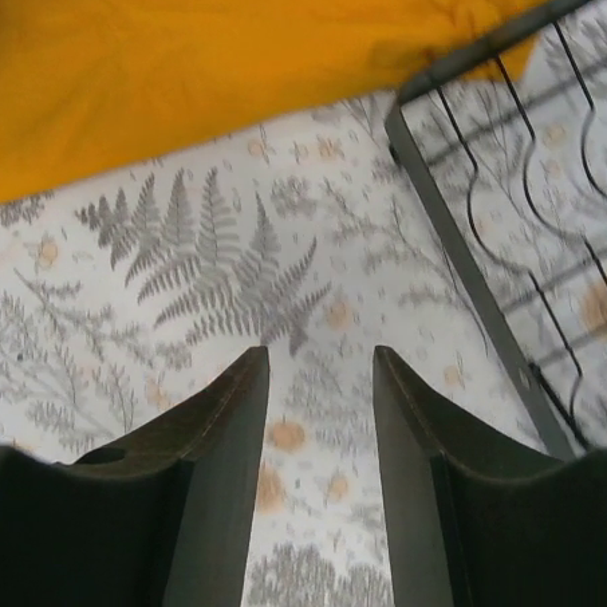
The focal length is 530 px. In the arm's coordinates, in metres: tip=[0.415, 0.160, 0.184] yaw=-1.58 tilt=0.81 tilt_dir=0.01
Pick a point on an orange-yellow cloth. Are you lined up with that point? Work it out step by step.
Orange-yellow cloth: at (93, 67)
Going straight down, the gripper lands at: (331, 307)
Error right in the image ≈ -0.134 m
Error up in the image ≈ 0.138 m
Image right, in the arm's axes = (cos(yaw), sin(yaw)) = (cos(-1.58), sin(-1.58)) = (-0.009, -1.000)
Image up, in the arm's axes = (-sin(yaw), cos(yaw)) = (1.000, -0.009)
Move = error right * image right + error up * image up = -0.134 * (-0.009, -1.000) + 0.138 * (1.000, -0.009) = (0.139, 0.133) m
Goal = tip + move = (0.415, 0.160) + (0.139, 0.133) = (0.554, 0.293) m
Length of the move = sqrt(0.139^2 + 0.133^2) = 0.192 m
Lined up (within 0.02 m)? 0.192 >= 0.02, so no
